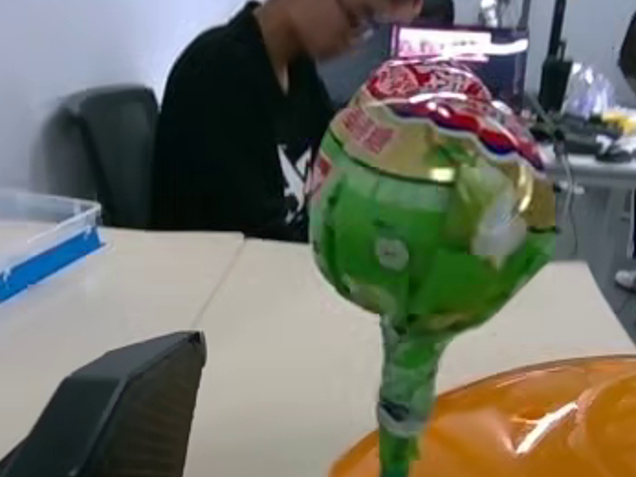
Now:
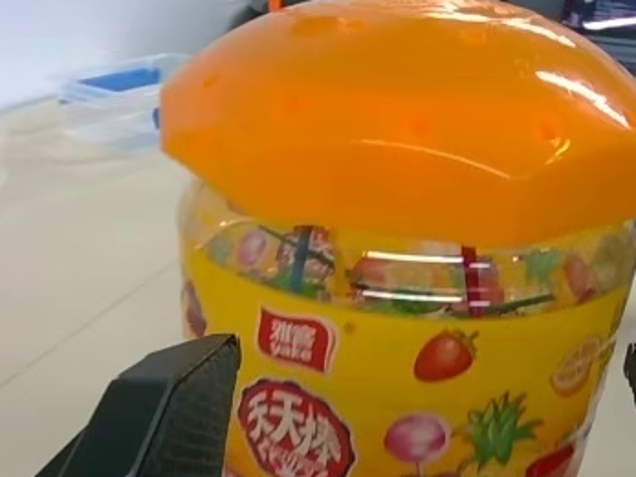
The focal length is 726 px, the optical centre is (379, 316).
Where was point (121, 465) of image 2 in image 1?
on the gripper
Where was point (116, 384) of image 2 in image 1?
on the gripper
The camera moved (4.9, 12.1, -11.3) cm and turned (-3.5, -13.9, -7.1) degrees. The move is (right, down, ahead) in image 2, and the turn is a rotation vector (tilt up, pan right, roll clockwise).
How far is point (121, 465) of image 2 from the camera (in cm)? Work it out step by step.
Same point in image 1: it moves with the camera, so can't triangulate
Depth by eye ~ 6.5 cm
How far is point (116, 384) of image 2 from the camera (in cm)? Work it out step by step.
Same point in image 1: it moves with the camera, so can't triangulate
Depth by eye ~ 7.6 cm
